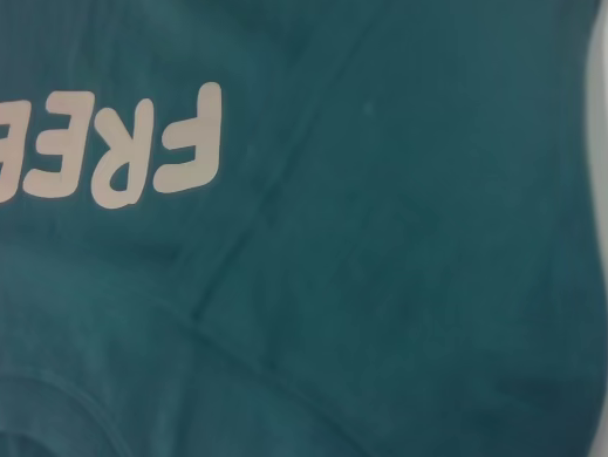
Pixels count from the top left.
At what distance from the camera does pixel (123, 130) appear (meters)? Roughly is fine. 0.34
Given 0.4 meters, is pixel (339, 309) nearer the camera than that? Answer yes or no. Yes.
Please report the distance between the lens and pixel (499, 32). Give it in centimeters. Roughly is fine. 26
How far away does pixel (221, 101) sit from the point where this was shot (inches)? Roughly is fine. 12
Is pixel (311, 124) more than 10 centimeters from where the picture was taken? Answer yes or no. Yes.
